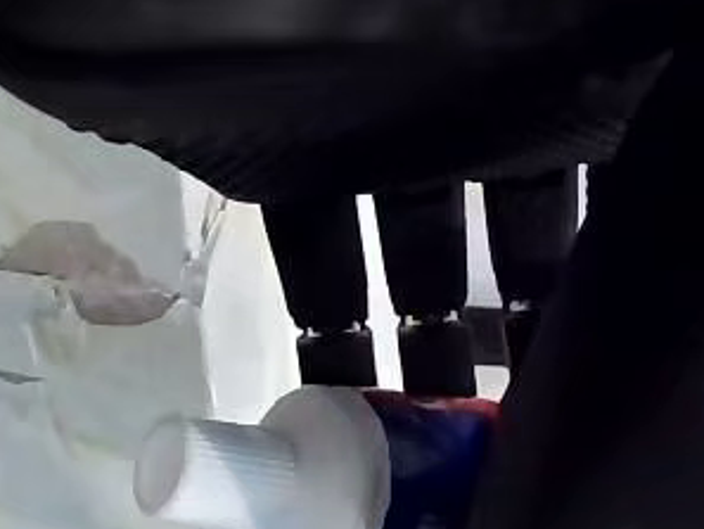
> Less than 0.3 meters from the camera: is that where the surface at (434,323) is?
yes
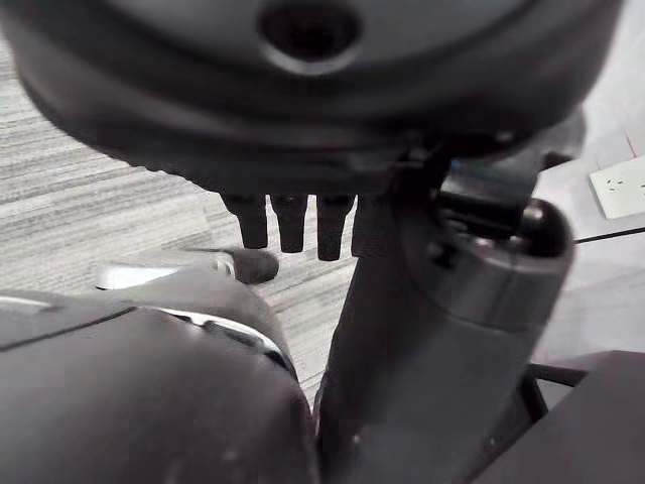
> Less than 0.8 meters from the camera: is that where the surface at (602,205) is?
yes
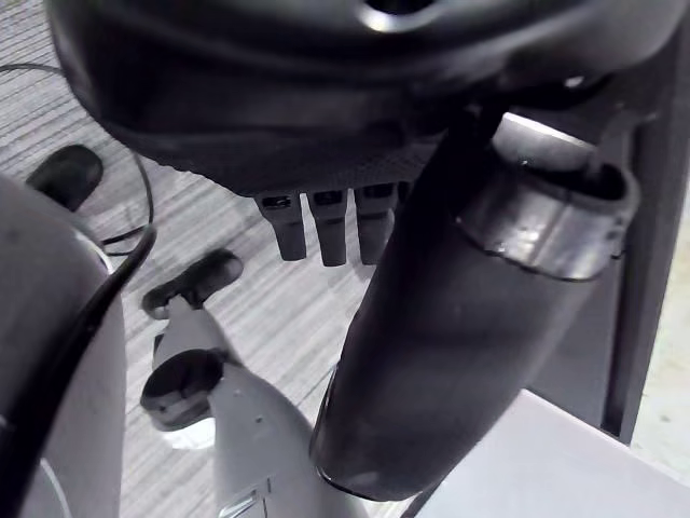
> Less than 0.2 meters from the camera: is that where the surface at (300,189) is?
yes
